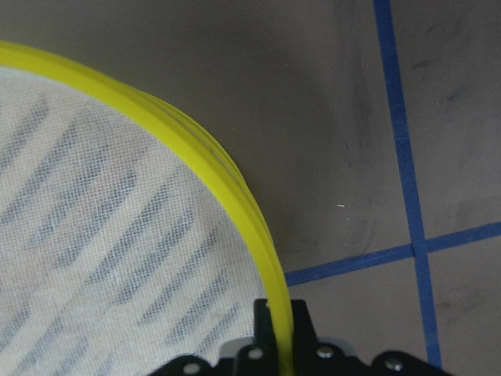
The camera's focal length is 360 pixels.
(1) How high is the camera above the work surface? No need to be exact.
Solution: ~229 millimeters
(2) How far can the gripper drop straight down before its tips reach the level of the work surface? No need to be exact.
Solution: ~84 millimeters
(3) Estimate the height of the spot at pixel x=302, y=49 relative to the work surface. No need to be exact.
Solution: ~0 millimeters
